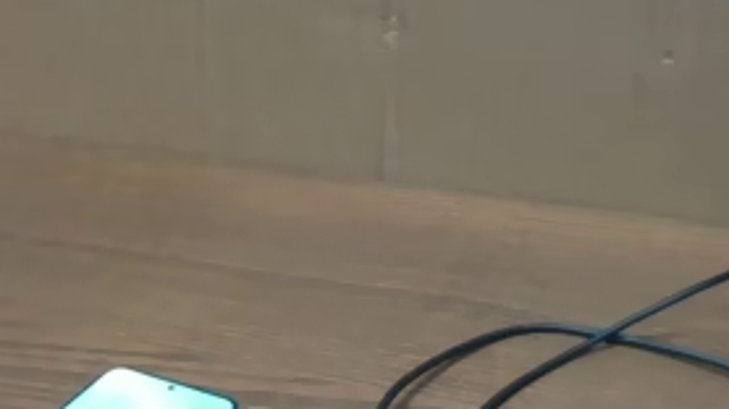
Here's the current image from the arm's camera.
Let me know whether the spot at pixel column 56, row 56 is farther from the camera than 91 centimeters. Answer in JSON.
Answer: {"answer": false}
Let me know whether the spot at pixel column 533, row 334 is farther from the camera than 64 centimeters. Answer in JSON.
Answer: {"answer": false}
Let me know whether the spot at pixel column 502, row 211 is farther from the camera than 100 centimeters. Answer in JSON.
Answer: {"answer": false}
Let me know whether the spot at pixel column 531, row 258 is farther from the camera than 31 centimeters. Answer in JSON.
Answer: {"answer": true}
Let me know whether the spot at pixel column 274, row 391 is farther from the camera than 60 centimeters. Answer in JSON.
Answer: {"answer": false}
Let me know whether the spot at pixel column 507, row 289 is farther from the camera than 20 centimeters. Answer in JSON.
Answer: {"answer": true}
